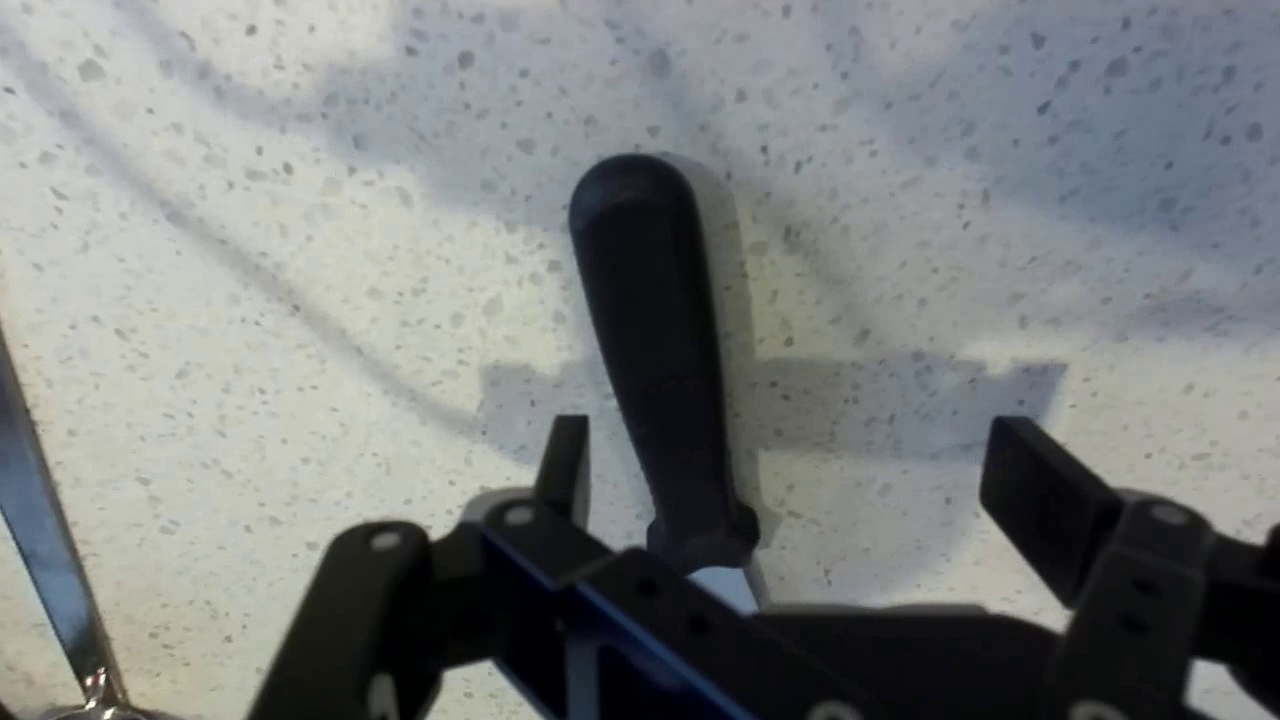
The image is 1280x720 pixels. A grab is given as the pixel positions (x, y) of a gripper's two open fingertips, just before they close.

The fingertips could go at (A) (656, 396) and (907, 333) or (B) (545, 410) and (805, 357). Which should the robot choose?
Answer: B

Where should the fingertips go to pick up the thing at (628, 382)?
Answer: [[581, 403], [764, 369]]

